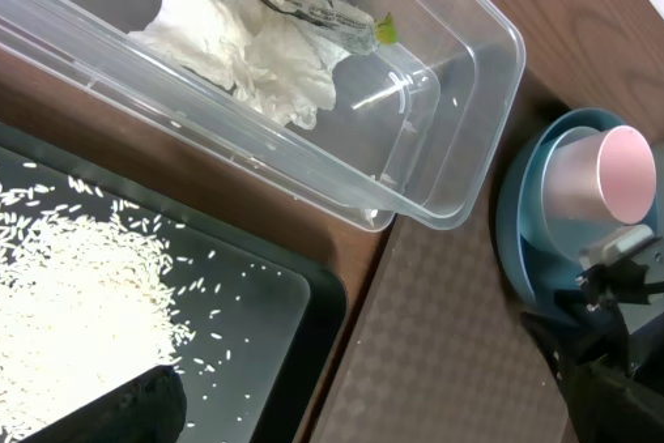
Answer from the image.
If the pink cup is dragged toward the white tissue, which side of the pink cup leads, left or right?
left
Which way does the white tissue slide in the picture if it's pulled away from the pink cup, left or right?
left
